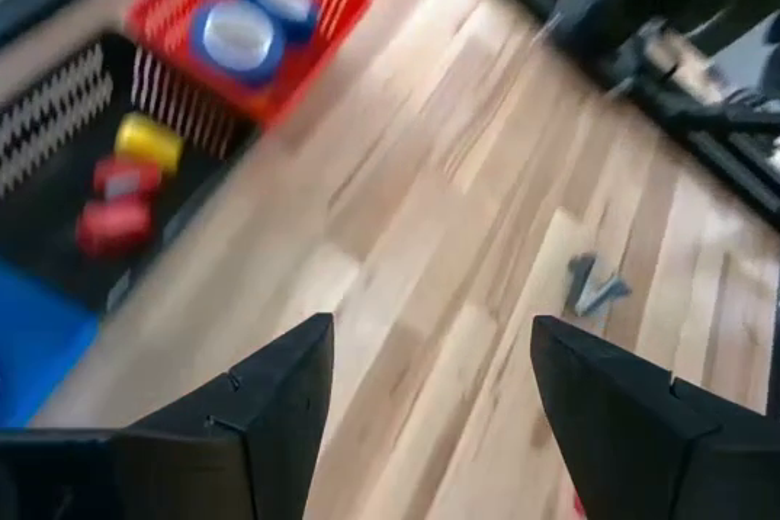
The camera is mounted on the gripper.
- How far across, left or right, is the blue basket at (38, 328) from the jaws?
- left by 0.214 metres
- What would it take, sideways and vertically, for the arm to point at the black basket at (9, 177)?
- left by 0.236 metres, up by 0.010 metres
- What's the camera's distance to the black basket at (9, 177)?
- 0.273 metres
- how much further forward from the gripper tips to the blue basket at (38, 328)
- 0.141 metres
